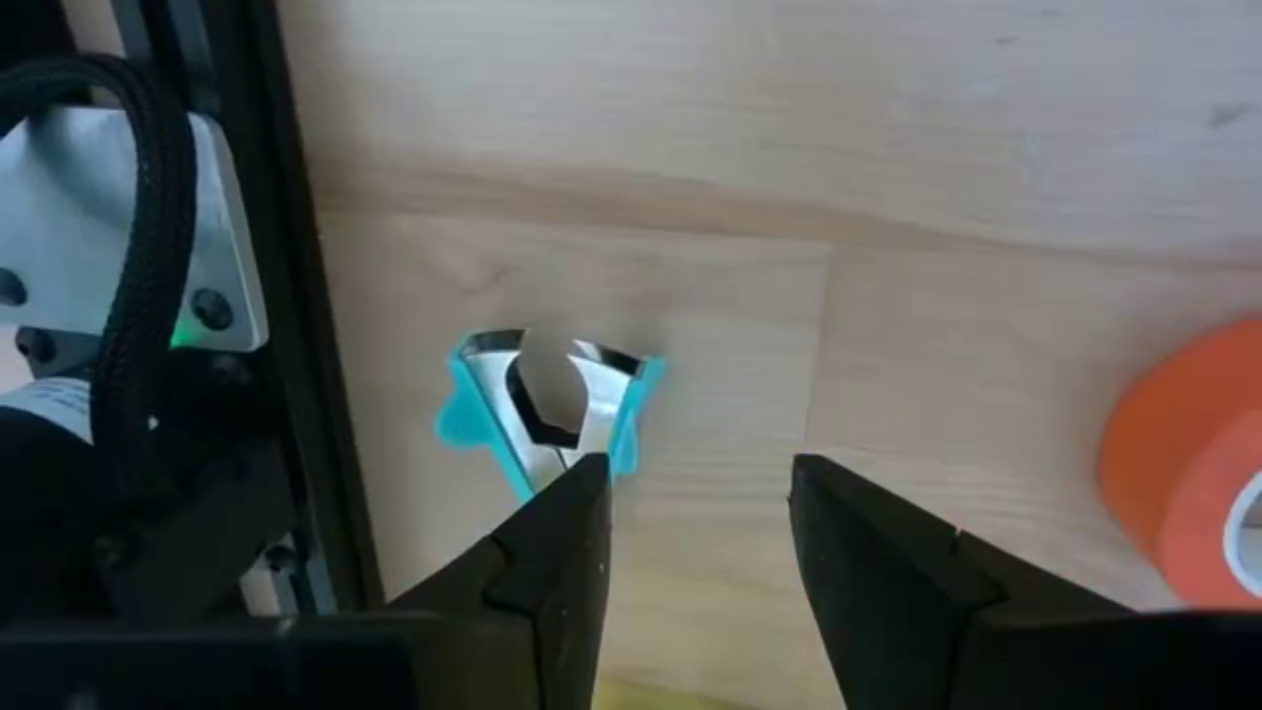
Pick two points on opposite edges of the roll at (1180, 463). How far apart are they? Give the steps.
Real size ≈ 4.6 cm
Edges: (1180, 350), (1180, 596)
Size in the image = 596 - 350 = 246 px
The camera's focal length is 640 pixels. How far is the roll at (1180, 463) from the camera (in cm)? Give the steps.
Depth = focal length · real size / size in the image = 640 · 4.6 / 246 = 12.0 cm
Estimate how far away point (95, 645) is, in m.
0.036
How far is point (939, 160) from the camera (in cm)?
11.7
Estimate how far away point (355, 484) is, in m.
0.174
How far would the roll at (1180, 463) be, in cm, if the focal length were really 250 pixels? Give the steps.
Depth = focal length · real size / size in the image = 250 · 4.6 / 246 = 4.7 cm
